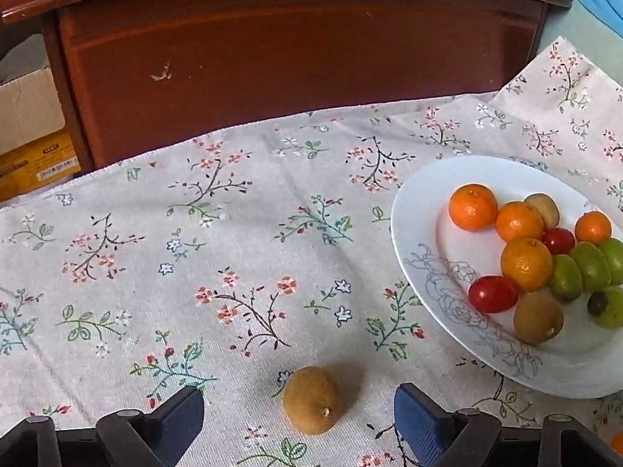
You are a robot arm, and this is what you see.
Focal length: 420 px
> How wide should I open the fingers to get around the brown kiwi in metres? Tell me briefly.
Just about 0.027 meters.
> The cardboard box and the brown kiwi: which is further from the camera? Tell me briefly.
The cardboard box is deeper.
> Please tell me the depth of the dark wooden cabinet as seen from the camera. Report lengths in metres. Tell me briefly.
0.271 meters, roughly.
